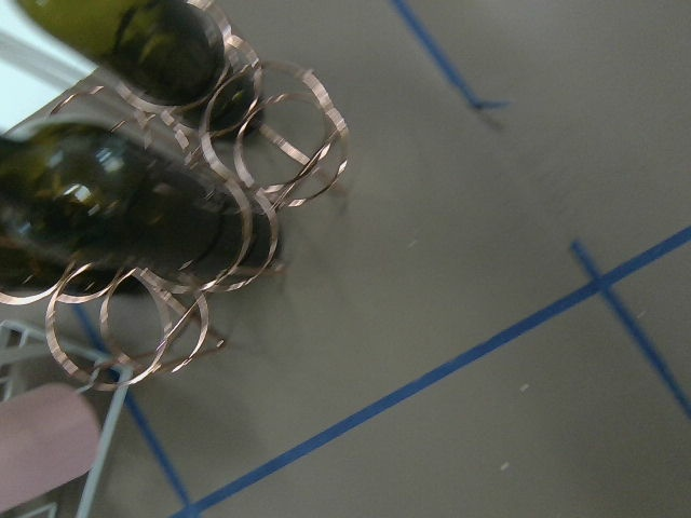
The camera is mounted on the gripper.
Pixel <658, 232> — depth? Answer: 39.2 centimeters
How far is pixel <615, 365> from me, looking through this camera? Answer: 38.7 centimeters
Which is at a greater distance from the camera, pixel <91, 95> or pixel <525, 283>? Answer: pixel <91, 95>
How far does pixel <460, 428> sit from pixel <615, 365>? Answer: 12.9 centimeters
